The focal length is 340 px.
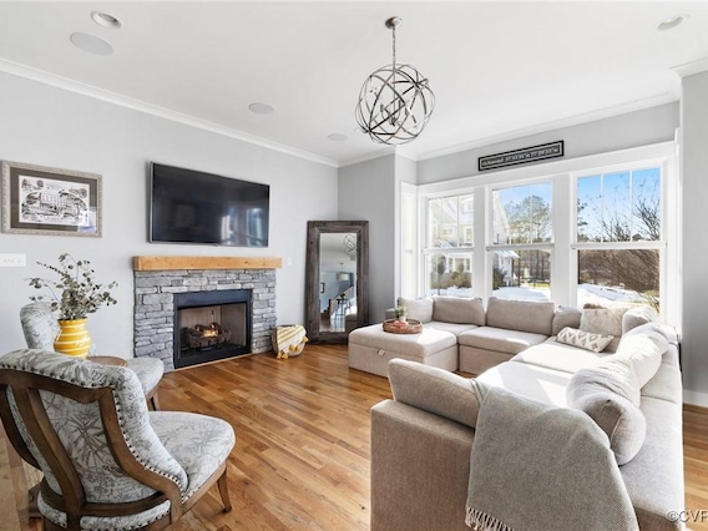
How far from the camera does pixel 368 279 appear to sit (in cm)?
524

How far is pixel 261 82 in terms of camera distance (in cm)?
314

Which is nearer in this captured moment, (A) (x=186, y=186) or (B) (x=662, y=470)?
(B) (x=662, y=470)

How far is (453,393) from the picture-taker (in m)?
1.30

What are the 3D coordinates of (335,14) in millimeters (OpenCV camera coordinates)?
(-121, -1668, 2261)

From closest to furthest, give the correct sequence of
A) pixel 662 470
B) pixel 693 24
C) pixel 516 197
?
pixel 662 470, pixel 693 24, pixel 516 197

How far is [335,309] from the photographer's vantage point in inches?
205

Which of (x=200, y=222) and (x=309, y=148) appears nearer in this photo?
(x=200, y=222)

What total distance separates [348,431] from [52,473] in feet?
5.65

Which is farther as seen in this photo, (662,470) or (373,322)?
(373,322)

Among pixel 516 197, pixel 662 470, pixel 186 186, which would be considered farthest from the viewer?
pixel 516 197

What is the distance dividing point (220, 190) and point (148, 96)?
45.8 inches

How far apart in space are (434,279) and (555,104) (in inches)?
107

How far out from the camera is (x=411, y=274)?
544 centimetres

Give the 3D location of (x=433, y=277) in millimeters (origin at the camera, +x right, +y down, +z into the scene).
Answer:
(1241, 185, 5394)

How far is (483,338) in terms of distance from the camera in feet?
11.9

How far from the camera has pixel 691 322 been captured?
2976 mm

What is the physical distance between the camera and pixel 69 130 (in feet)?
10.1

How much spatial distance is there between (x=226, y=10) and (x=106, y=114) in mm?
1958

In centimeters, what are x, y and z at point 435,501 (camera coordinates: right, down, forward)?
(30, 86, 125)

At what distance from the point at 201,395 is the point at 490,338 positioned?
114 inches

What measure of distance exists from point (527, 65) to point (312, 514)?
3579 millimetres

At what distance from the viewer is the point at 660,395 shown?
5.34 ft
